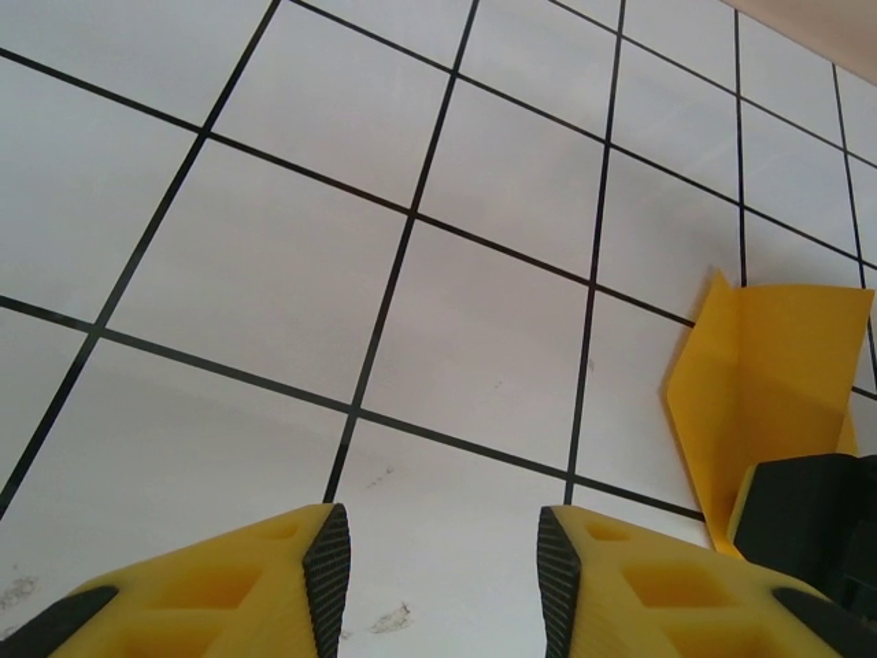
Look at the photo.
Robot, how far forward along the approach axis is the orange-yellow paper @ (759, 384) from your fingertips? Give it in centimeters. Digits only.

17.2

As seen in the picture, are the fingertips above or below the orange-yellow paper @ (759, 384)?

below

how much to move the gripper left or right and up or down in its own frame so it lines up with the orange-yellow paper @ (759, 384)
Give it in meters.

right 0.167, down 0.077

